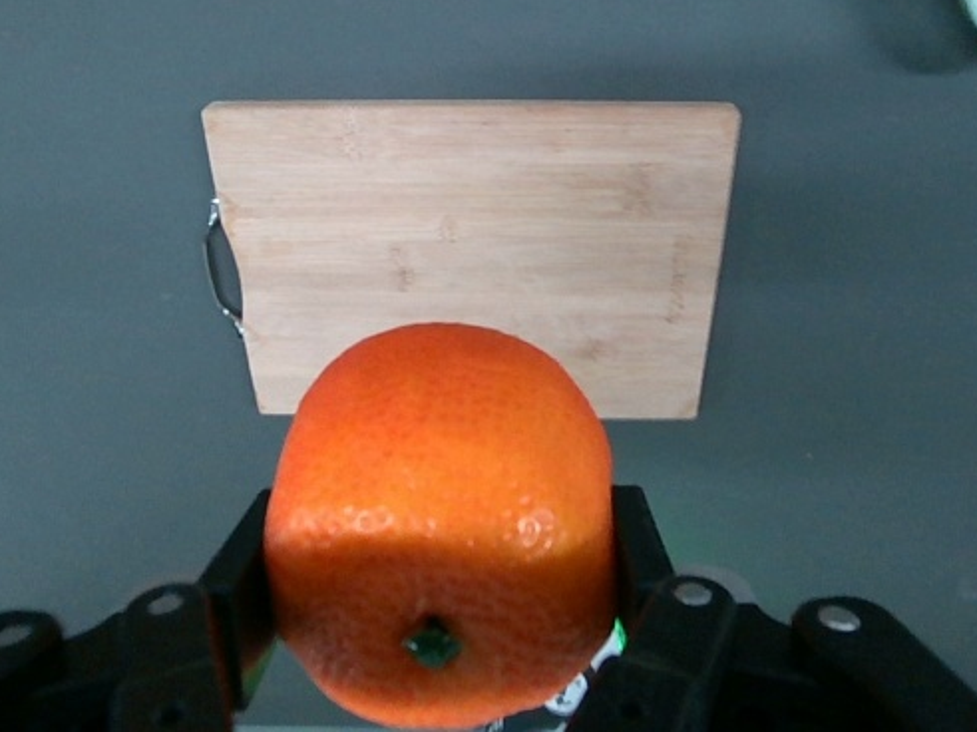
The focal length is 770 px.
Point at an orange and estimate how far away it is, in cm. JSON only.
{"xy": [440, 544], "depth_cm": 12.3}
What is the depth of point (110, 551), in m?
0.671
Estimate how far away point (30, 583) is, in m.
0.693
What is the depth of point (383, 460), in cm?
12.8
